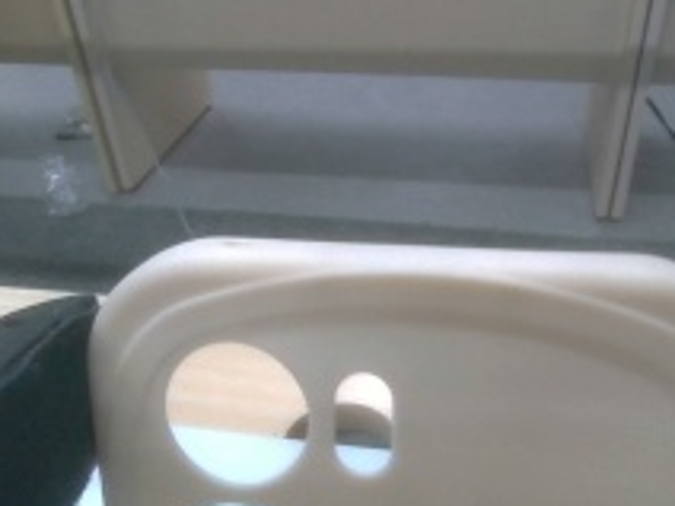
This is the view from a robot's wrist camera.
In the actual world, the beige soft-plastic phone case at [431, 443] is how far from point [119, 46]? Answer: 1.66 meters.
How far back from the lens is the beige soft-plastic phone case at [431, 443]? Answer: 0.08 meters.
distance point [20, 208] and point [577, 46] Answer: 1.37 meters.
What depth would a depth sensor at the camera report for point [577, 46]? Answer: 1.37 meters.
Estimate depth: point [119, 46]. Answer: 1.58 meters.
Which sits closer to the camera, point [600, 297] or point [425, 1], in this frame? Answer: Point [600, 297].
